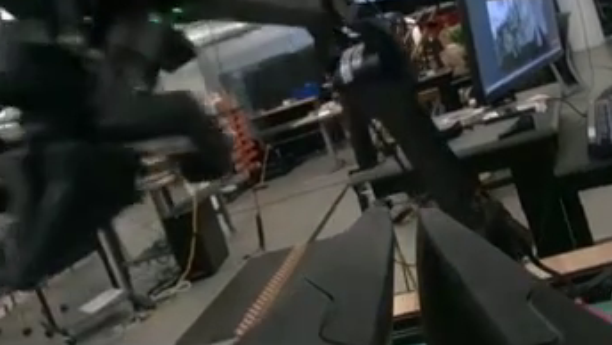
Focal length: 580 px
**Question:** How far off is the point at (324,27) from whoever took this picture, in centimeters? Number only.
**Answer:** 56.1

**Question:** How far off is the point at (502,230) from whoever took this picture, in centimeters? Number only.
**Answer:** 68.3

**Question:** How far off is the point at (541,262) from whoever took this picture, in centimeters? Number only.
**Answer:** 83.1

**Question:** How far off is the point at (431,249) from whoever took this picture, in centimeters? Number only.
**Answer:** 8.7

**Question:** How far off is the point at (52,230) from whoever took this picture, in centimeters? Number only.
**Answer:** 31.6

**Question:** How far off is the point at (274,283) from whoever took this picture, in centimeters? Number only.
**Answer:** 377.6

